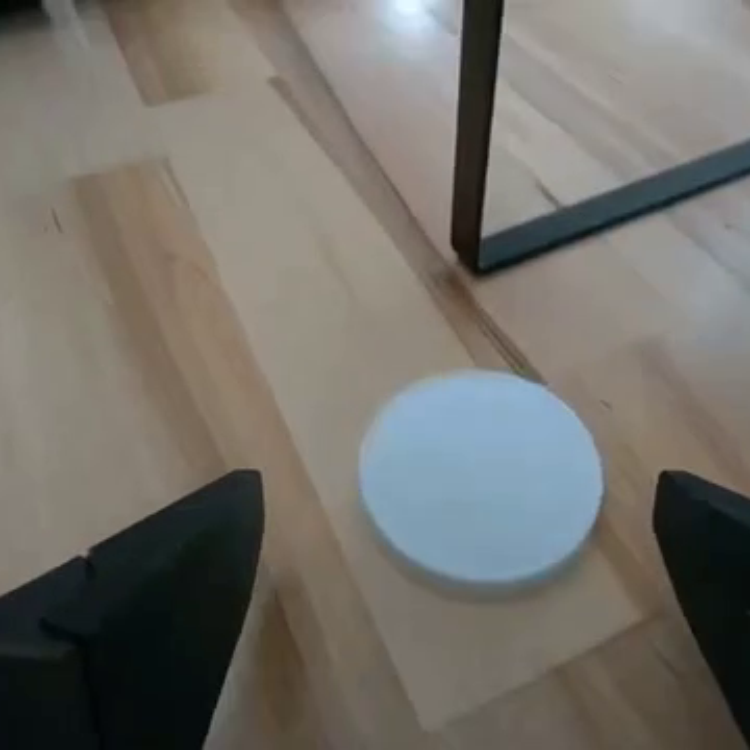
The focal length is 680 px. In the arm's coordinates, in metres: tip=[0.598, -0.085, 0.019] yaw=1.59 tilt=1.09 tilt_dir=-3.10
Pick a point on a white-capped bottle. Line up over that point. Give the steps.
White-capped bottle: pixel (484, 478)
Going straight down, the gripper lands at: (467, 537)
Error right in the picture ≈ 0.003 m
Error up in the picture ≈ 0.012 m
Picture right, in the arm's axes = (cos(yaw), sin(yaw)) = (cos(1.59), sin(1.59)) = (-0.019, 1.000)
Picture up, in the arm's axes = (-sin(yaw), cos(yaw)) = (-1.000, -0.019)
Move = error right · picture right + error up · picture up = 0.003 · (-0.019, 1.000) + 0.012 · (-1.000, -0.019) = (-0.012, 0.003) m
Goal = tip + move = (0.598, -0.085) + (-0.012, 0.003) = (0.586, -0.082) m
Distance to move = √((-0.012)² + 0.003²) = 0.012 m
Lined up before moving (within 0.02 m)? 0.012 < 0.02, so yes
